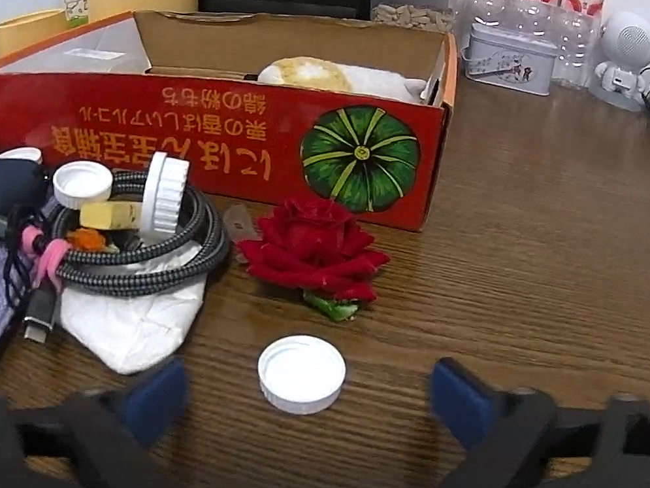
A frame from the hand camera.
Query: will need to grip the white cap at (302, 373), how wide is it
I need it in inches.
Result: about 1.2 inches
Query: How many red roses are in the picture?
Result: There is one red rose.
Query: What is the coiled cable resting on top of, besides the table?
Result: A crumpled white cloth or tissue
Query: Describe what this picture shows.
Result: A gripper reaches over a brown wooden table with white bottle caps, a red flower, a coiled cable and a red cardboard box with Japanese writing.
